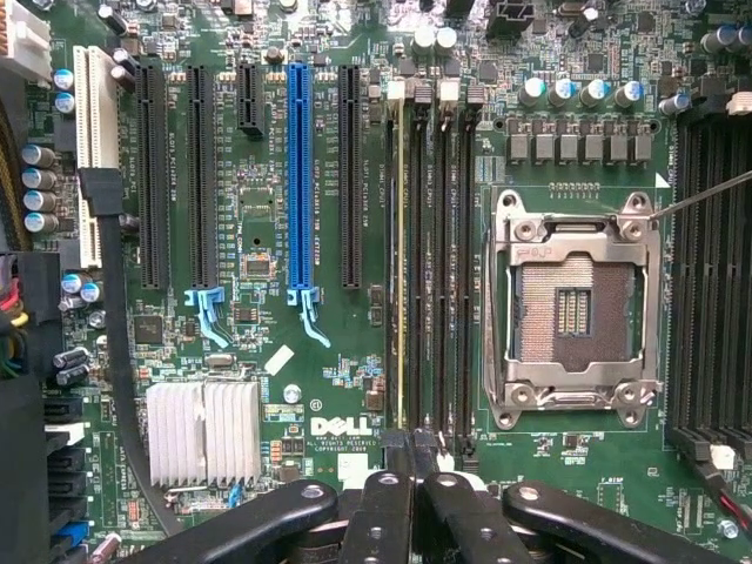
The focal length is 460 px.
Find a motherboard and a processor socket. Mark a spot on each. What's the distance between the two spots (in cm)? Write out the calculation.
Motherboard: pixel (390, 223), depth ≈ 19.3 cm
Processor socket: pixel (570, 281), depth ≈ 19.6 cm
Difference across the image ≈ 8.0 cm
Depth difference = 19.6 − 19.3 = 0.3 cm
Total distance = √(difference across the image² + depth difference²) = √(8.0² + 0.3²) = 8.0 cm
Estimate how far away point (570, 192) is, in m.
0.20
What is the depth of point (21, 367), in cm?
17.5
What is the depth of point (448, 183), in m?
0.19
